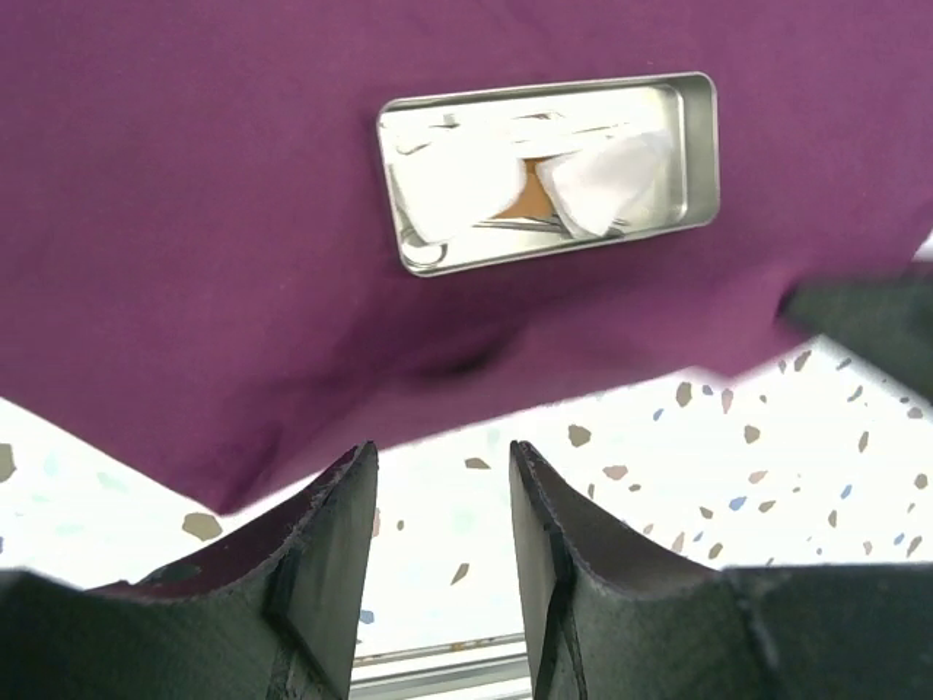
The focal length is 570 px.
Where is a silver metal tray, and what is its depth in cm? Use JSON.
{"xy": [675, 102], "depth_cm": 35.4}
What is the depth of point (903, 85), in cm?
41.3
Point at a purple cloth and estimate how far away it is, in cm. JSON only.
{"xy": [212, 312], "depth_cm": 28.9}
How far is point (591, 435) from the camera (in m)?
0.38
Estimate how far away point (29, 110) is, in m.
0.25
